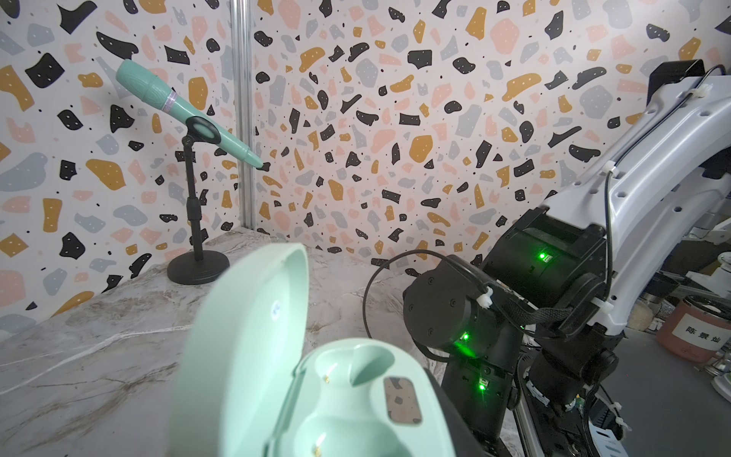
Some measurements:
[request] Quick one: the surface at (297, 240) nearer the lens than the surface at (90, 192)? Answer yes or no.
[reply] no
[request] How far is the surface at (596, 251) from me, looking through this camera? A rough figure will do. Use a full sentence.
[reply] The photo places the surface at (596, 251) at a depth of 21 cm.
[request] Range to the surface at (492, 344)? A rough figure will do. Use a full sentence.
[reply] The range from the camera to the surface at (492, 344) is 21 cm.
[request] State how much farther from the camera the surface at (176, 184) is than the surface at (589, 359). A rough figure will do. Use a full sentence.
[reply] Taking the surface at (589, 359) as the reference, the surface at (176, 184) is farther away by 25 cm.
[request] Could you tell me how far apart the surface at (297, 240) and the surface at (176, 184) really are? A rough figure will do. Use a full sentence.
[reply] In the real scene, the surface at (297, 240) and the surface at (176, 184) are separated by 35 cm, point to point.
[request] How far away from the viewer does the surface at (298, 228) sit? A rough figure will do. Use a full sentence.
[reply] The camera sees the surface at (298, 228) at a depth of 81 cm.
